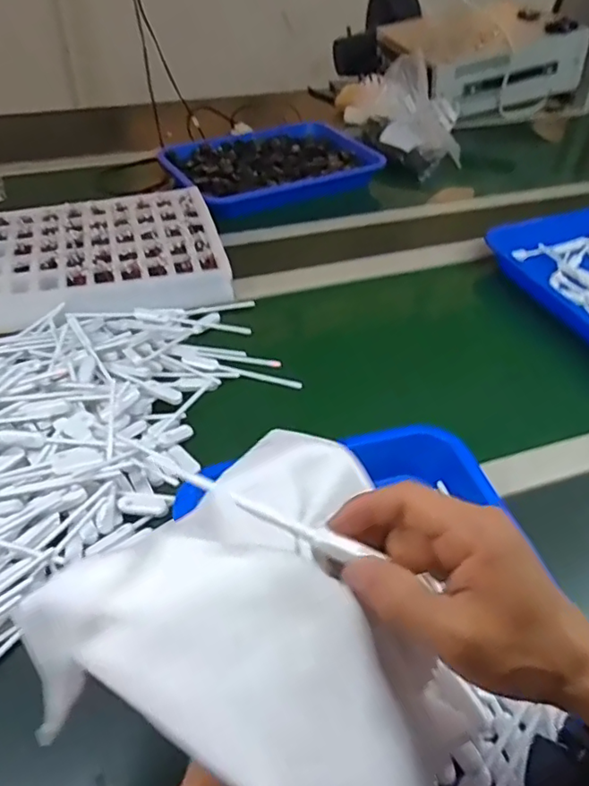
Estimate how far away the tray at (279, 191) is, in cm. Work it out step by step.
Endpoints: (182, 185), (378, 151)
Physical size ≈ 36.1 cm
Size in pixels = √((378 − 182)² + (185 − 151)²) = 199 px
Focal length ≈ 560 px
Depth = focal length × physical size / size in pixels = 560 × 36.1 / 199 = 101.6 cm
